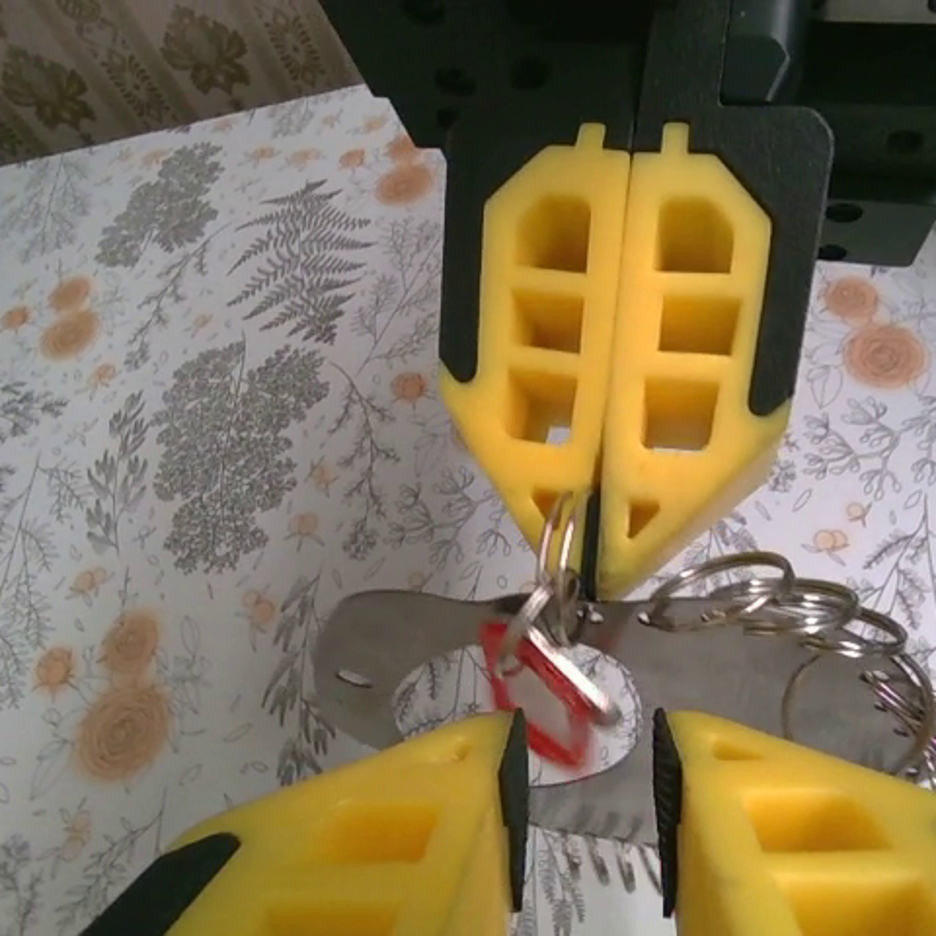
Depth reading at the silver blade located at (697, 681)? 124 mm
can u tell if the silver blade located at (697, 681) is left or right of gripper right
